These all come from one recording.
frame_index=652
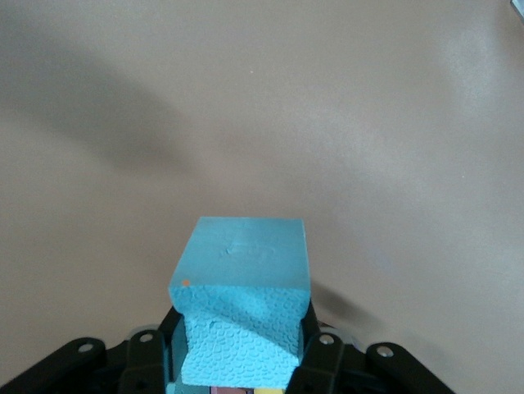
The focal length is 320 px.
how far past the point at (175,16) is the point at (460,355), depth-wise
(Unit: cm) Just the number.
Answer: 26
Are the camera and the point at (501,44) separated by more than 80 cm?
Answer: Nope.
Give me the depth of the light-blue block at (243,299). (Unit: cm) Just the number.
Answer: 13
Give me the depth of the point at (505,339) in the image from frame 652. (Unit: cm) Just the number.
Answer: 55
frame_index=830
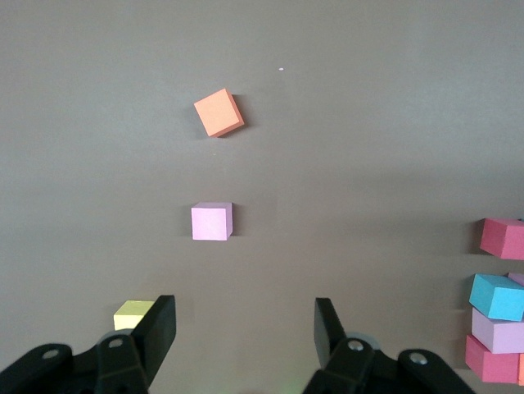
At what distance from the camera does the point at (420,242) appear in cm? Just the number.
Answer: 61
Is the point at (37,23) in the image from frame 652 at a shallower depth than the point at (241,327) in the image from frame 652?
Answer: Nope.
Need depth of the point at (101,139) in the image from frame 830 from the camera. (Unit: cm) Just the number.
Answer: 62
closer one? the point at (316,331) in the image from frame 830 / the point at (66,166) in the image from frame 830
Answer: point at (316,331) in the image from frame 830
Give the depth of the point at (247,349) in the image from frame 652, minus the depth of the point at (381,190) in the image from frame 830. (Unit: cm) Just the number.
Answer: -46
